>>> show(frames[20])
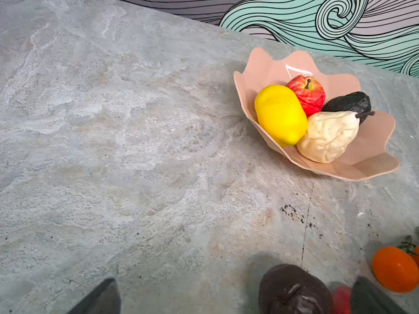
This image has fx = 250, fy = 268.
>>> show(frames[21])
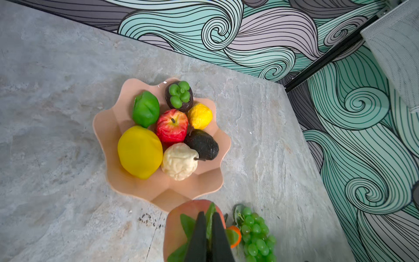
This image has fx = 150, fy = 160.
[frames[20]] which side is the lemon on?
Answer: right
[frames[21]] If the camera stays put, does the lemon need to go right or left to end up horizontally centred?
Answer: right
